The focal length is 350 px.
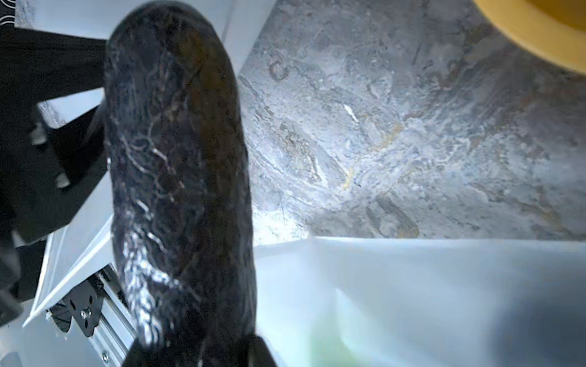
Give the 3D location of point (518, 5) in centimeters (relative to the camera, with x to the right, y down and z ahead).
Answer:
(5.7, -4.4, 10.8)

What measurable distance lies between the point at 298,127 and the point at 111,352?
1.045 ft

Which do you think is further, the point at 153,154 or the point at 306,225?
the point at 306,225

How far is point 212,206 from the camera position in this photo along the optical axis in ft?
0.26

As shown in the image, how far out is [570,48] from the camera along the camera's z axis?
106 millimetres

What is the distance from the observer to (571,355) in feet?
0.59

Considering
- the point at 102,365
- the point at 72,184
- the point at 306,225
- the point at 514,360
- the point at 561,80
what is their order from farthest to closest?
the point at 102,365 → the point at 306,225 → the point at 514,360 → the point at 561,80 → the point at 72,184

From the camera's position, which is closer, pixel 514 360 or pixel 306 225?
pixel 514 360

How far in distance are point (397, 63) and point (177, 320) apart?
0.533 feet

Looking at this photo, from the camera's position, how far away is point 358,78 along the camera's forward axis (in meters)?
0.20

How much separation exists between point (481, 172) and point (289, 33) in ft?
0.40

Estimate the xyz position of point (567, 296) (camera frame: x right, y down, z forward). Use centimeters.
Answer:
(10.6, 4.1, 17.7)

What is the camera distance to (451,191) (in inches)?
7.46

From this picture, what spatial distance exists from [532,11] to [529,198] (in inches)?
3.60

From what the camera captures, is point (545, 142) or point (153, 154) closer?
point (153, 154)

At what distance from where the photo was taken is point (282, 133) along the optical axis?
8.86 inches

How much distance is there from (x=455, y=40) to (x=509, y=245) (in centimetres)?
8.8

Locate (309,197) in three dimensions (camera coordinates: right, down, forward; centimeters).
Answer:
(0.7, 0.8, 22.3)

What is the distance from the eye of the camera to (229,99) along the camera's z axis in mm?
85

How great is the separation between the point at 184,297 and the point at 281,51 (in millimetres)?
175

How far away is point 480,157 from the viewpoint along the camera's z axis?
0.18 meters

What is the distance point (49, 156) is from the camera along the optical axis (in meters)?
0.11

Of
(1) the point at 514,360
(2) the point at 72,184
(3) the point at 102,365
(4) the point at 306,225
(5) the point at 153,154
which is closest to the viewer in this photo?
(5) the point at 153,154
